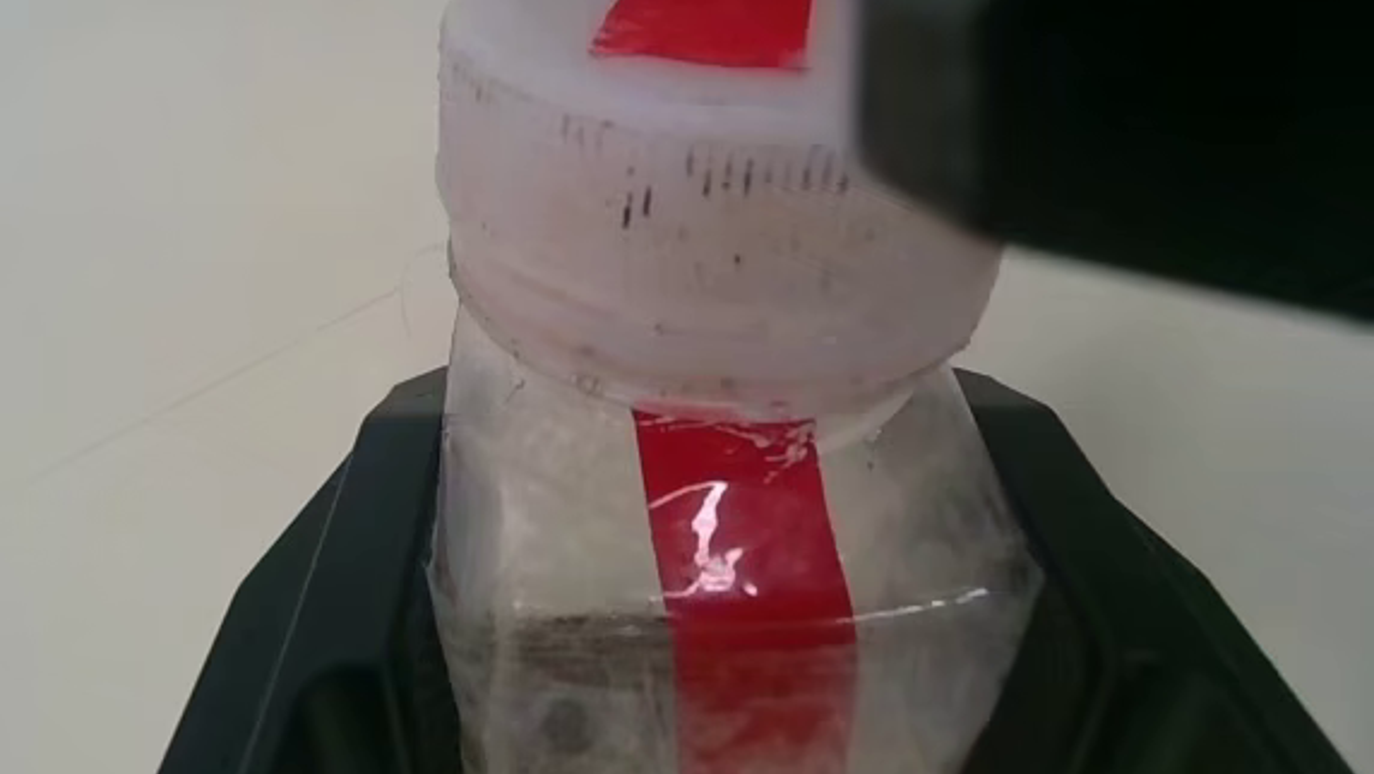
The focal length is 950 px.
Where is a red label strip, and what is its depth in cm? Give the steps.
Pixel: (757, 599)
Opposite edges: (672, 649), (854, 630)
Size in the image = √((854 - 672)² + (649 - 630)²) = 183 px
True size ≈ 1.1 cm
Depth = focal length · true size / size in the image = 950 · 1.1 / 183 = 5.7 cm
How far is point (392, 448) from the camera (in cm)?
7.1
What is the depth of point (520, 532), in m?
0.06
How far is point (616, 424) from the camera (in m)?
0.06
